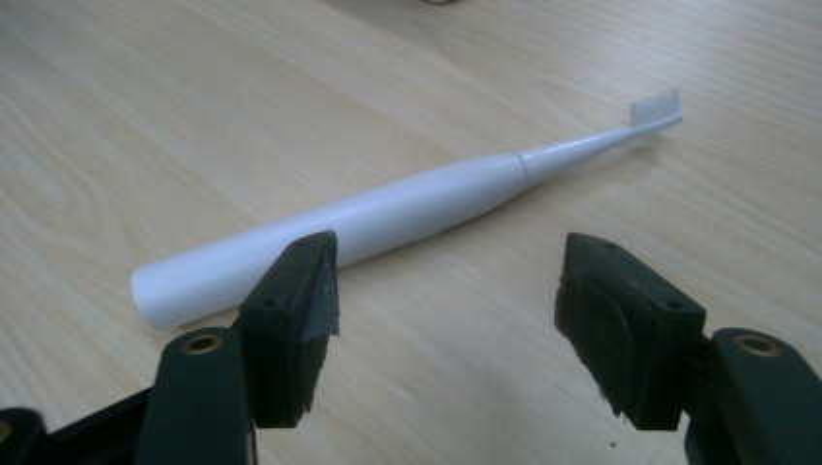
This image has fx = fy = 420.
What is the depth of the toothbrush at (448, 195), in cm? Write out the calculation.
Physical size ≈ 23.6 cm
Edges: (137, 304), (680, 115)
Apparent size = √((680 − 137)² + (304 − 115)²) = 575 px
Distance from the camera = focal length × physical size / apparent size = 420 × 23.6 / 575 = 17.2 cm
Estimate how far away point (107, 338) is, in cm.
15.8
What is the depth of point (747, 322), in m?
0.15
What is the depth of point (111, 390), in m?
0.15
